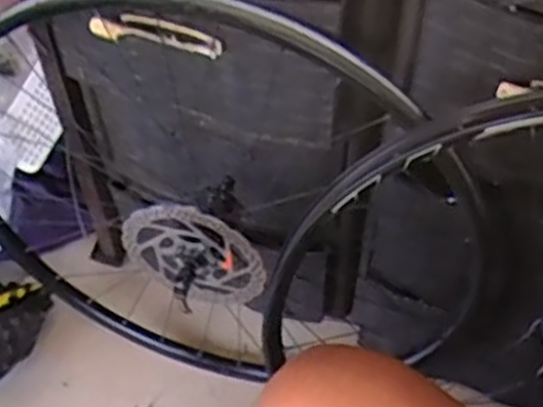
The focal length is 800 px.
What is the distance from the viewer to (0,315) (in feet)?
3.354

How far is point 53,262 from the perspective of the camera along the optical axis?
1.172 metres

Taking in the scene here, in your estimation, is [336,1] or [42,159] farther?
[42,159]

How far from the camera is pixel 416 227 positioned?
0.753 metres

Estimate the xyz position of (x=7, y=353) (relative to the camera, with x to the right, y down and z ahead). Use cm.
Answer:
(-33.2, 18.9, 101.5)

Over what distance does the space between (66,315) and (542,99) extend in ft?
2.365

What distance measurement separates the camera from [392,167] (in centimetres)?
64.0

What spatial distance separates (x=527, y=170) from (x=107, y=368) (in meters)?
0.628

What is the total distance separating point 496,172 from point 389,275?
0.208m

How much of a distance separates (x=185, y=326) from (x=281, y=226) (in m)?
0.250

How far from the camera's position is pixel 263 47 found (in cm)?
67.0

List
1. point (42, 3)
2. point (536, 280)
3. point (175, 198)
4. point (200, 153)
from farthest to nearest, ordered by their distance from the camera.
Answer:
1. point (175, 198)
2. point (200, 153)
3. point (536, 280)
4. point (42, 3)

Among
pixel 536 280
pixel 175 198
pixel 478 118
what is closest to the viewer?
pixel 478 118

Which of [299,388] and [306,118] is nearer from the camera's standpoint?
[299,388]

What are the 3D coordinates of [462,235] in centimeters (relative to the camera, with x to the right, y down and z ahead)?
(17.7, 2.9, 73.4)

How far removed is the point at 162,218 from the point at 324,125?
0.631 feet

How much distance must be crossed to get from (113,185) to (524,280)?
0.530 meters

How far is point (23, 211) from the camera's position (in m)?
1.116

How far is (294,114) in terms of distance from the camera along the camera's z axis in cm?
73.6

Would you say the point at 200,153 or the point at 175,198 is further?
the point at 175,198

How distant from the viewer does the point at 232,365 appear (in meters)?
1.074

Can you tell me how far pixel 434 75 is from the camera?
27.42 inches

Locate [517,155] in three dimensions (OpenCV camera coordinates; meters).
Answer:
(0.223, -0.044, 0.718)
